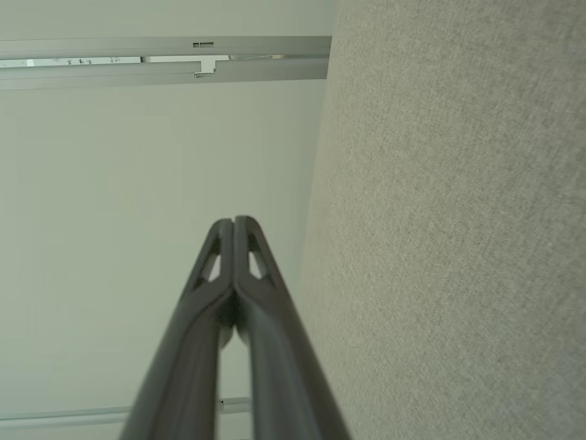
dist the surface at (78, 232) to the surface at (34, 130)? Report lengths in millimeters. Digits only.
237
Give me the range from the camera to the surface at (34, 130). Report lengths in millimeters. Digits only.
642
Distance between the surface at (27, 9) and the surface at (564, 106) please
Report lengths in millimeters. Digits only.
703
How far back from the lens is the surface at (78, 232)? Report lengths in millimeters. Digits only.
782
